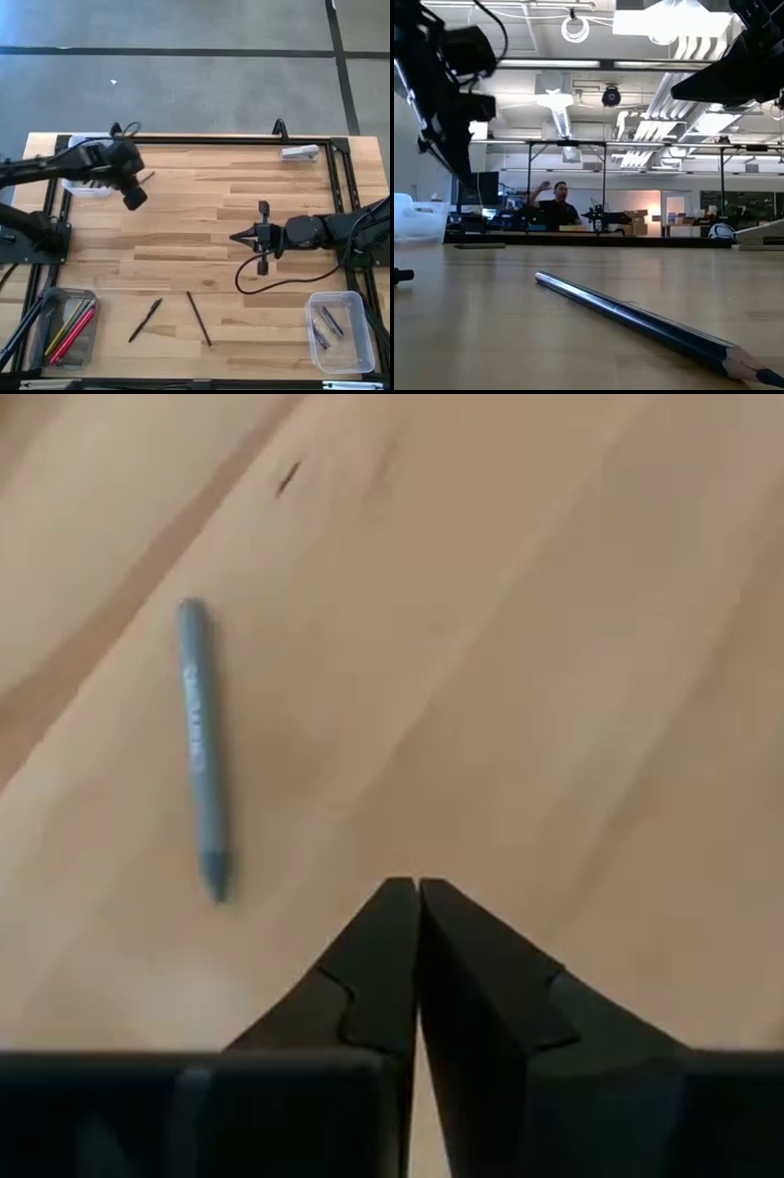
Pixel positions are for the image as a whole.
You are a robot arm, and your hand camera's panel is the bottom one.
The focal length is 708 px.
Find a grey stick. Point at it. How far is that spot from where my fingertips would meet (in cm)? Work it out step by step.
Where the fingertips would meet: at (427, 915), depth ≈ 11.0 cm
Grey stick: at (201, 810), depth ≈ 21.1 cm
Ahead = object depth - fingertip depth = 21.1 - 11.0 = 10.1 cm
Right of the fingertips ≈ -5.8 cm
Down from the fingertips ≈ -1.3 cm
Total distance = √(ahead² + right² + down²) = √(10.1² + (-5.8)² + (-1.3)²) = 11.7 cm
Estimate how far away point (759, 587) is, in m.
0.222
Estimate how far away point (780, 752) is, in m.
0.215
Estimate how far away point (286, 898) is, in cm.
20.8
